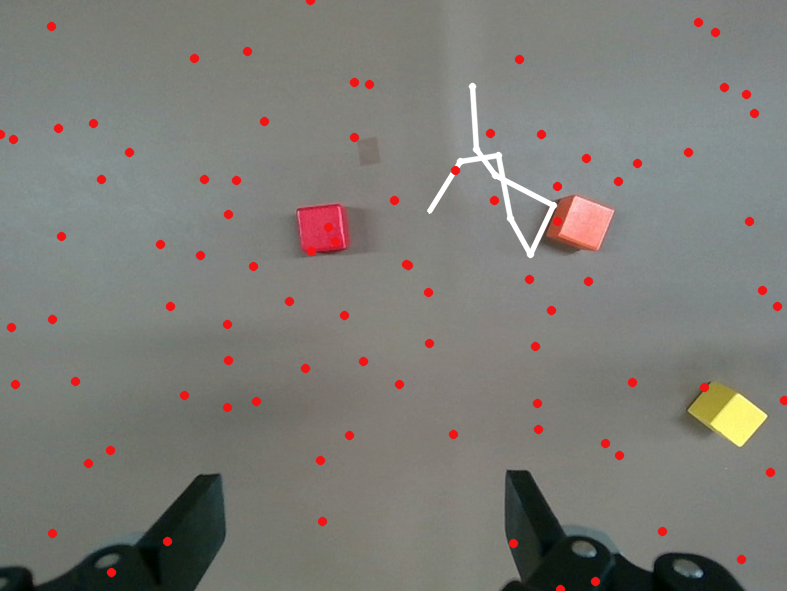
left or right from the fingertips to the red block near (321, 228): left
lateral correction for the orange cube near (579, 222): right
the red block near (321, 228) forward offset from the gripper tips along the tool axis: 37.3 centimetres
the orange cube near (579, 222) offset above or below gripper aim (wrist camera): up: 11.7 centimetres
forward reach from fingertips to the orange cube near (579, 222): 37.4 centimetres
